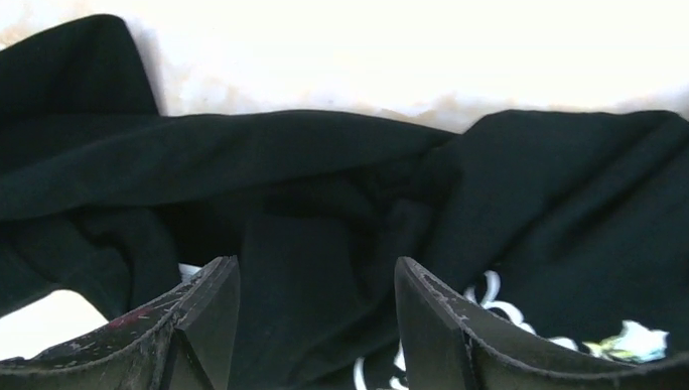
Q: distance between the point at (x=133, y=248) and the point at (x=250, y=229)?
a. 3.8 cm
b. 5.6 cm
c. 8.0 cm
b. 5.6 cm
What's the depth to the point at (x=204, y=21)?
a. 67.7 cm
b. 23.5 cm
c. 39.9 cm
b. 23.5 cm
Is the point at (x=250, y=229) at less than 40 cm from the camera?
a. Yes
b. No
a. Yes
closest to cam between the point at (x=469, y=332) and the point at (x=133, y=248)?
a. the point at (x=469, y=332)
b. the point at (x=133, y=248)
a. the point at (x=469, y=332)
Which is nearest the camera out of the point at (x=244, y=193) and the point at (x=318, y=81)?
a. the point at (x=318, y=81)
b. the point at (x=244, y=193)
b. the point at (x=244, y=193)
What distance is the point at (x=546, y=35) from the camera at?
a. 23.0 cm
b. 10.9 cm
a. 23.0 cm
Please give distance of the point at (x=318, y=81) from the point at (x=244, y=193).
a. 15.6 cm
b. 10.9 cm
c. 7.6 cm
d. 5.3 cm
c. 7.6 cm
